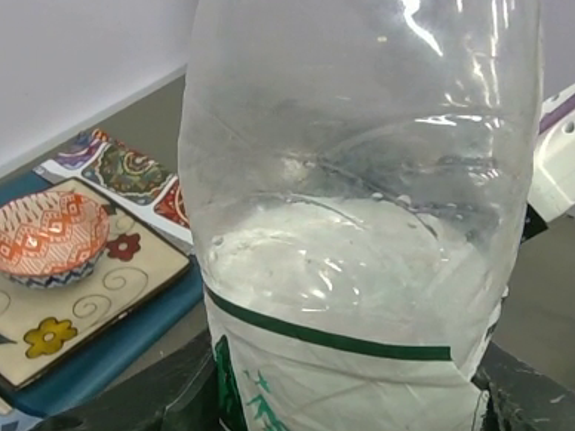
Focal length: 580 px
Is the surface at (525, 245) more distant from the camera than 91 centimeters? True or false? False.
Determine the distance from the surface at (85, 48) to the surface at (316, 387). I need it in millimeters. 828 millimeters.
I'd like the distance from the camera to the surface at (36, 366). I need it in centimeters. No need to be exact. 53 centimeters.
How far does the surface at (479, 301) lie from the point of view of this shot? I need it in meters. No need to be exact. 0.08 meters.
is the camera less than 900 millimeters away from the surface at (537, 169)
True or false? True.
